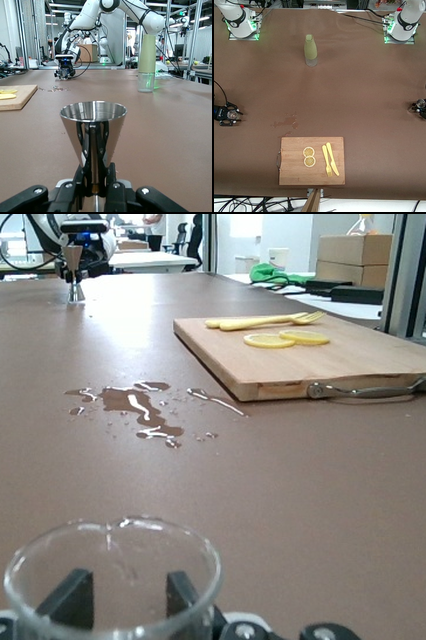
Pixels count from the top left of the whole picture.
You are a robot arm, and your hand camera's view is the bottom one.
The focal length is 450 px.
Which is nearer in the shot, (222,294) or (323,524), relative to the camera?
(323,524)

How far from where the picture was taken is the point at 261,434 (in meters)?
0.334

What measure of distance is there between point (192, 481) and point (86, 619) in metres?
0.142

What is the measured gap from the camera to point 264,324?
612mm

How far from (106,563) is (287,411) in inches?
10.40

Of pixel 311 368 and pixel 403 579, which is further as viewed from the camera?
pixel 311 368

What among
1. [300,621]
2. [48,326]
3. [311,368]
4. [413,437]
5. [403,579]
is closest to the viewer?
[300,621]

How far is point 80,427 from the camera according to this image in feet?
1.111

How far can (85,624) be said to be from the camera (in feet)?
0.422

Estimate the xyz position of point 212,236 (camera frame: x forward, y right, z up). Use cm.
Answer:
(162.9, -0.4, 68.3)

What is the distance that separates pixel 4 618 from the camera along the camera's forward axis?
0.388 ft

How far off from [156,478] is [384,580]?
133 millimetres

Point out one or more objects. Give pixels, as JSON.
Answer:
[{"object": "clear faceted glass cup", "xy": [110, 605]}]

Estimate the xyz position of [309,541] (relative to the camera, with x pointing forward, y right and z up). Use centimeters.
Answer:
(21.9, 4.5, -5.4)

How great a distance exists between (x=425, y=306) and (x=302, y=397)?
0.963 feet

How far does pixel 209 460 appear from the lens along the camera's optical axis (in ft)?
0.964

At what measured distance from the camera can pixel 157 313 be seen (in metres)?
0.830

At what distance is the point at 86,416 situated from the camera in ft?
1.179
